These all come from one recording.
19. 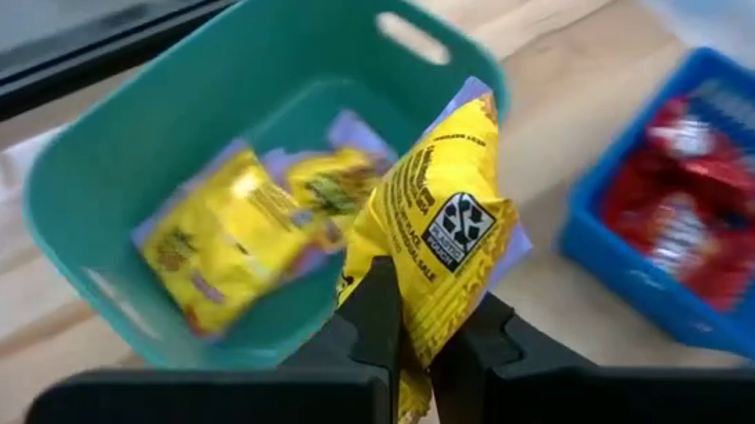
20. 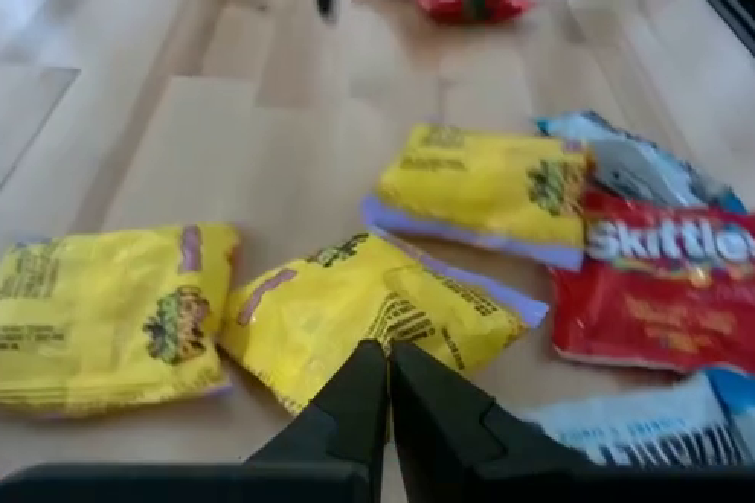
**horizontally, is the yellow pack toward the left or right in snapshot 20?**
Left.

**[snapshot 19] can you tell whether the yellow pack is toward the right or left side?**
Left.

